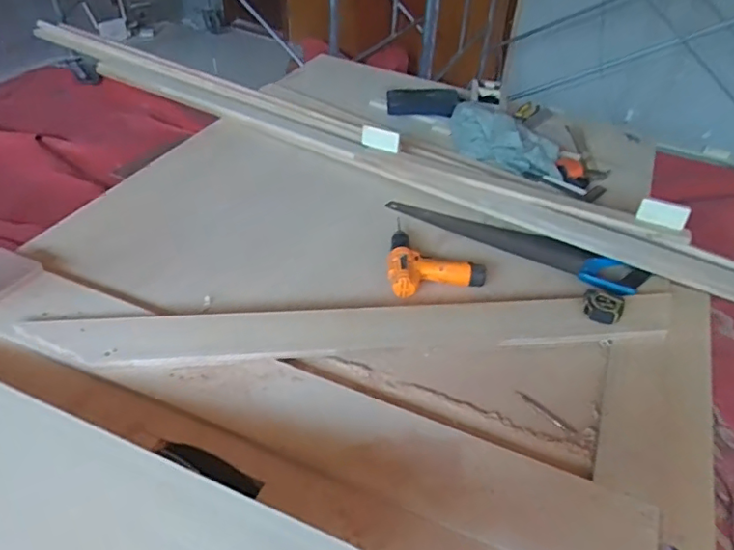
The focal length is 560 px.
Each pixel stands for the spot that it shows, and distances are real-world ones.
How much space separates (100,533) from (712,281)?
1.152 m

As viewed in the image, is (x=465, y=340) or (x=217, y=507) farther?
(x=465, y=340)

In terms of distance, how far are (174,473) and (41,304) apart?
20.23 inches

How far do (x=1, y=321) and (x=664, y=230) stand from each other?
4.261 ft

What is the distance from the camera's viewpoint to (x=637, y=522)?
76.5 cm

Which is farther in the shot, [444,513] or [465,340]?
[465,340]

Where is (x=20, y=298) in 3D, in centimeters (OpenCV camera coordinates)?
(-60.9, 4.2, 104.8)

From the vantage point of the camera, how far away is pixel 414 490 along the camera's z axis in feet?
2.704

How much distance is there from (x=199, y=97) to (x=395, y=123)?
1.924ft

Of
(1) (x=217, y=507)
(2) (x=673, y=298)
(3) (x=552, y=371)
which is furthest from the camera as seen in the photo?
(2) (x=673, y=298)

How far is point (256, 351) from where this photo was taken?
1.019m

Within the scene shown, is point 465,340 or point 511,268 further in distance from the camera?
point 511,268

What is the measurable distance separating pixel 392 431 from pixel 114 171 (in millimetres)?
2154

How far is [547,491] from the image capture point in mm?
807

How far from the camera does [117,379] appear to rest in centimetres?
95.1

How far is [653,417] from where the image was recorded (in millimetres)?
946

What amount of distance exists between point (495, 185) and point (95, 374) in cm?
92.3

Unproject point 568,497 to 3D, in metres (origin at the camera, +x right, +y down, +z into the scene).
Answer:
(0.293, 0.324, 0.799)

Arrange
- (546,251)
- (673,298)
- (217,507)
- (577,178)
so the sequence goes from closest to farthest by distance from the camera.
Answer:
1. (217,507)
2. (673,298)
3. (546,251)
4. (577,178)

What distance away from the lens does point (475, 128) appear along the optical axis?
149.0 centimetres

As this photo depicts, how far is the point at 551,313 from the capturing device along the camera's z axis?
41.15 inches

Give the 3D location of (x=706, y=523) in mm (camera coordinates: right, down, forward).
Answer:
(518, 380, 823)

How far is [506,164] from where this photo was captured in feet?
4.801
